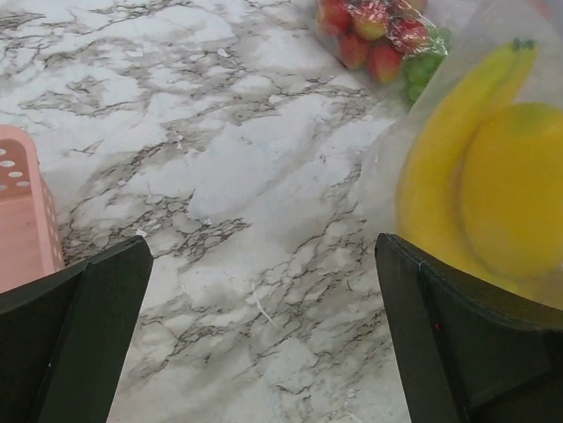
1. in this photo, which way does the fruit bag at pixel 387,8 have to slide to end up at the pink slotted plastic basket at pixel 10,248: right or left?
Left.
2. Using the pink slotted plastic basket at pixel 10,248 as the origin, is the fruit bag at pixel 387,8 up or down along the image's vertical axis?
Up.
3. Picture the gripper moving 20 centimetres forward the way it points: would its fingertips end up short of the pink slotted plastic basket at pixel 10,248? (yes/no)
No.
